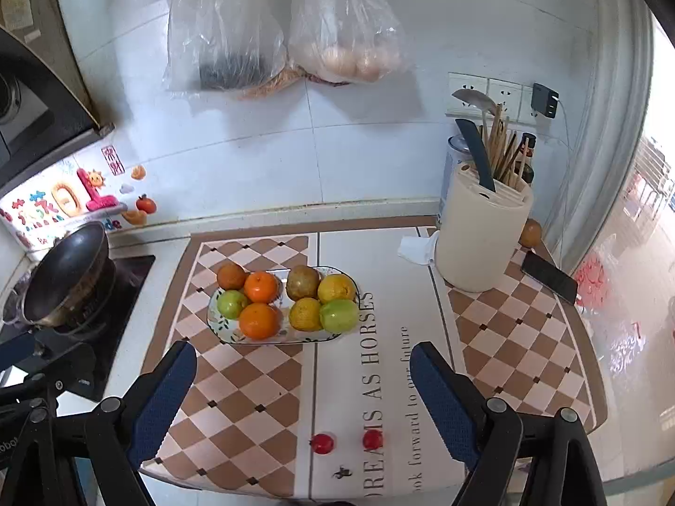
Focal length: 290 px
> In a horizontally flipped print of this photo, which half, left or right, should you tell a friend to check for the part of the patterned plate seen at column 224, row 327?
right
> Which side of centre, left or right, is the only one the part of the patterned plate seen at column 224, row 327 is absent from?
right
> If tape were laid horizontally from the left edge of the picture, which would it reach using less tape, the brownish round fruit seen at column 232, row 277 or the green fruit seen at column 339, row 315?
the brownish round fruit
